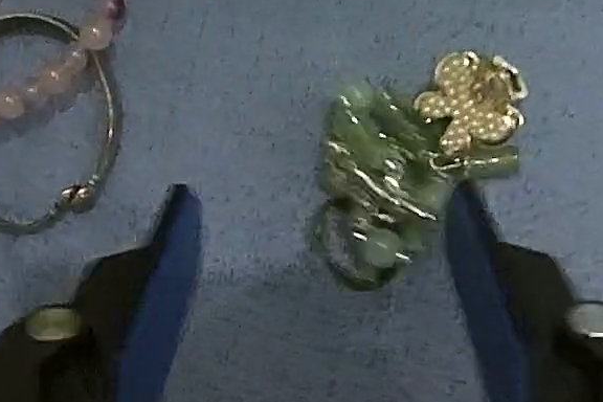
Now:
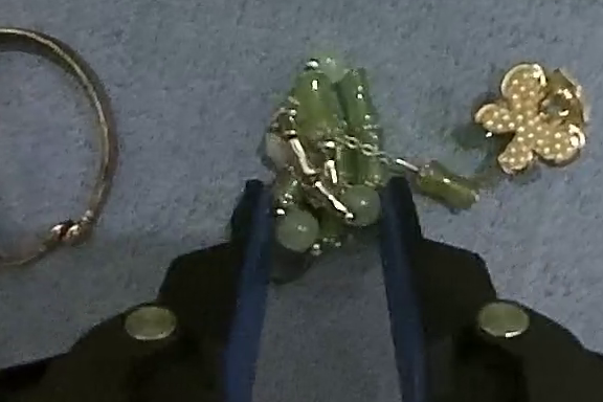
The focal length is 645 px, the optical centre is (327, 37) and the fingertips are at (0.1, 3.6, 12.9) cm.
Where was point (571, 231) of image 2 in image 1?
[515, 208]
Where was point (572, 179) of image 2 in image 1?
[513, 158]
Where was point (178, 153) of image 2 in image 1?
[152, 151]
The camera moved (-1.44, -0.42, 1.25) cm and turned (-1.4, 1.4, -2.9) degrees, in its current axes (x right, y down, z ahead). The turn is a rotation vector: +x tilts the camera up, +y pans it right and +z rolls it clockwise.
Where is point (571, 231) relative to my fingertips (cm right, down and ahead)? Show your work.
Same point in image 1: (515, 208)
Lens distortion: too large to triangulate
Depth by eye ≈ 12.2 cm
Right of the camera ≈ 5.0 cm
Down from the camera ≈ 4.0 cm
From the fingertips = (right, down, depth) − fingertips = (5.0, 4.0, 12.2) − (0.1, 3.6, 12.9) = (4.9, 0.4, -0.7) cm
Would closing now pinch that exact spot? maybe
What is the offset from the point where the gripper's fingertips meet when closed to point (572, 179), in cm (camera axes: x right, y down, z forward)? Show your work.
Same point in image 1: (513, 158)
Lens distortion: too large to triangulate
Depth by eye ≈ 12.4 cm
Right of the camera ≈ 5.1 cm
Down from the camera ≈ 2.9 cm
From the fingertips = (right, down, depth) − fingertips = (5.1, 2.9, 12.4) − (0.1, 3.6, 12.9) = (5.0, -0.7, -0.5) cm
Would closing now pinch that exact spot? maybe
